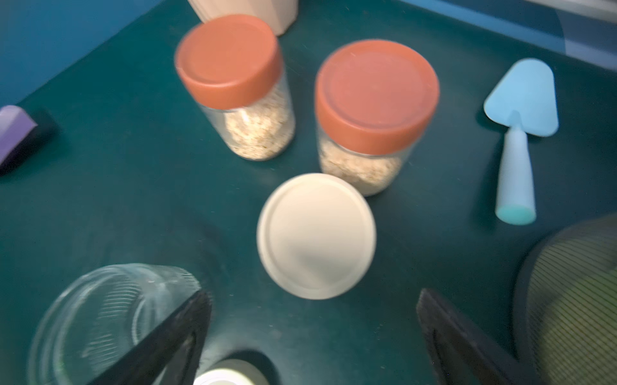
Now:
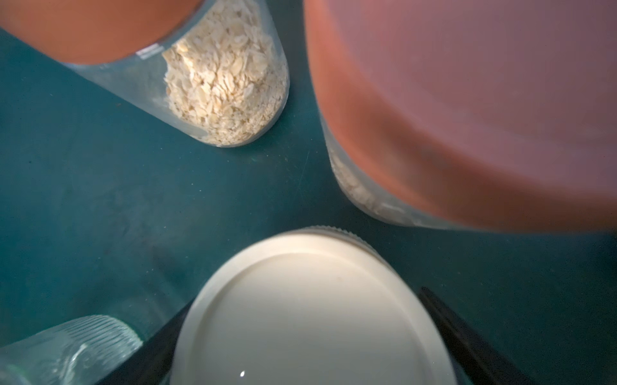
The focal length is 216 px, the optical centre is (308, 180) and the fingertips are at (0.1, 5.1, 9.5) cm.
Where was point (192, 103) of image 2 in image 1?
[247, 132]
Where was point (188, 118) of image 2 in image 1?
[242, 140]
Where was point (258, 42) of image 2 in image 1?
[284, 105]
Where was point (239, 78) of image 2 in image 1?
[274, 120]
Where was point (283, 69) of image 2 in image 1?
[293, 119]
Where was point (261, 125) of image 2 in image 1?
[280, 147]
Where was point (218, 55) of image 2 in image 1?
[263, 110]
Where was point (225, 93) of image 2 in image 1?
[267, 127]
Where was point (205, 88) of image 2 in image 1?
[255, 125]
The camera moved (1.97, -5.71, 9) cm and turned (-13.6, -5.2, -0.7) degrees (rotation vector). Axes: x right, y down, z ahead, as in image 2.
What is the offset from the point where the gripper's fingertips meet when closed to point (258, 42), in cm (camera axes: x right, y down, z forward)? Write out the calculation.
Match in image 1: (284, 105)
Lens distortion: small
Corrected for the turn = (284, 105) rotated by (13.6, 5.2, 0.7) degrees = (303, 42)
Parallax in x = 303 - 258 = 45 px
Pixels from centre = 303 - 308 = -5 px
Depth = (focal length · move right - pixels from centre · move ahead) / parallax = (216 · 1.97 - (-5) · 9) / 45 = (425.52 - (-45)) / 45 = 470.52 / 45 = 10.5 cm
Right of the camera ≈ -2.4 cm
Down from the camera ≈ -6.2 cm
From the fingertips = (right, down, depth) - fingertips = (-2.4, -6.2, 10.5) - (0.1, 5.1, 9.5) = (-2.5, -11.3, 1.0) cm
Between the fingers? no
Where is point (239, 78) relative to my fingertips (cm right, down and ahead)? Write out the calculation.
Match in image 1: (274, 120)
Lens distortion: small
Corrected for the turn = (274, 120) rotated by (13.6, 5.2, 0.7) degrees = (293, 60)
Parallax in x = 293 - 239 = 54 px
Pixels from centre = 293 - 308 = -15 px
Depth = (focal length · move right - pixels from centre · move ahead) / parallax = (216 · 1.97 - (-15) · 9) / 54 = (425.52 - (-135)) / 54 = 560.52 / 54 = 10.4 cm
Right of the camera ≈ -3.3 cm
Down from the camera ≈ -4.6 cm
From the fingertips = (right, down, depth) - fingertips = (-3.3, -4.6, 10.4) - (0.1, 5.1, 9.5) = (-3.4, -9.7, 0.9) cm
Between the fingers? no
